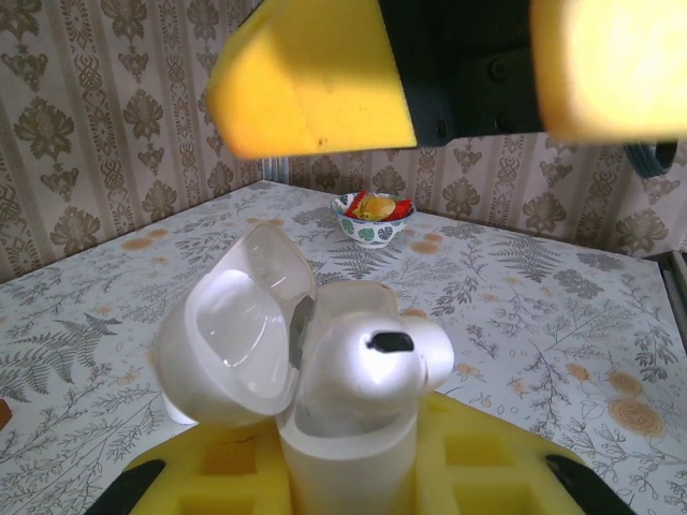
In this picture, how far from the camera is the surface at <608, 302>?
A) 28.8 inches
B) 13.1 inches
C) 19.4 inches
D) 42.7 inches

C) 19.4 inches

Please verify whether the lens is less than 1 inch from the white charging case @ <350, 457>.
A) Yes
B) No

B) No

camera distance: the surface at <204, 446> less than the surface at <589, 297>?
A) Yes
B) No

A) Yes

